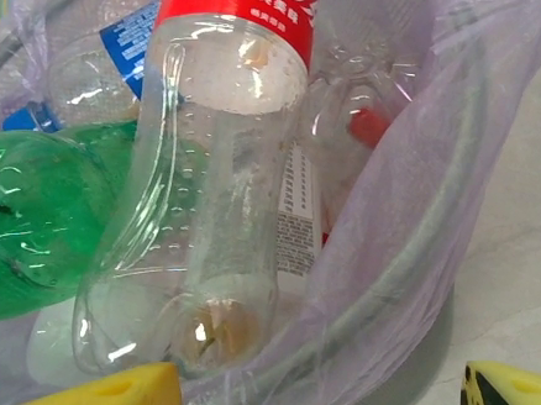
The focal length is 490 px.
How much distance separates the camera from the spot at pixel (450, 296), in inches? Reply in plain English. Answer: Roughly 15.5 inches from the viewpoint.
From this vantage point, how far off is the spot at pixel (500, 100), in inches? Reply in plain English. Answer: It's 5.8 inches away.
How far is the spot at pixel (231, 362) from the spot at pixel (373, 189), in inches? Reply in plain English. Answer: roughly 2.7 inches
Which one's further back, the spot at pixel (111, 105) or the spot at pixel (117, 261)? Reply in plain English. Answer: The spot at pixel (111, 105) lies farther out.
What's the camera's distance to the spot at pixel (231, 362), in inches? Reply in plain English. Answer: I'd say 5.8 inches.
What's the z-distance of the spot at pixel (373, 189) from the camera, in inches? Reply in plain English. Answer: The camera is 5.8 inches from the spot at pixel (373, 189).
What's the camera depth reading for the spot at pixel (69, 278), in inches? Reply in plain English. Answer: Estimated at 6.5 inches.
